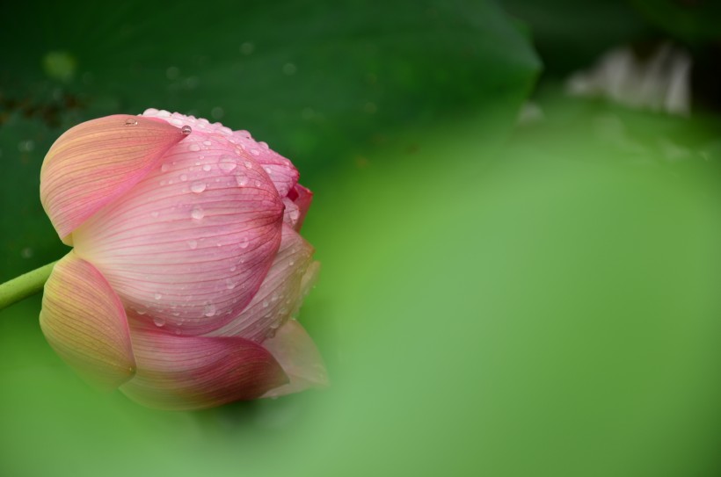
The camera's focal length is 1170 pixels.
depth excess of the spot at pixel (207,331) over the spot at pixel (582,365) = 19.0 centimeters
depth excess of the spot at pixel (30,336) over the spot at pixel (101,385) = 9.3 centimeters
distance the pink lotus bud at (178,262) to the spot at pixel (207,331) = 2.9 centimeters
est. distance the spot at pixel (582,365) to the spot at pixel (101,385) = 23.1 centimeters
